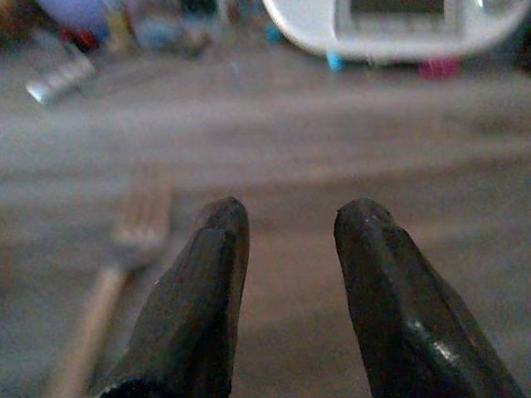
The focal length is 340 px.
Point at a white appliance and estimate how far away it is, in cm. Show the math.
Location: (377, 31)
Endpoints: (282, 31), (512, 31)
Span in the image = 512 - 282 = 230 px
True span ~ 22.3 cm
Depth = focal length * true span / span in the image = 340 * 22.3 / 230 = 33.0 cm
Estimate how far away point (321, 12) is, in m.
0.337
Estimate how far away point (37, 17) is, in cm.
41.5
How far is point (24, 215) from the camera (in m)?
0.172
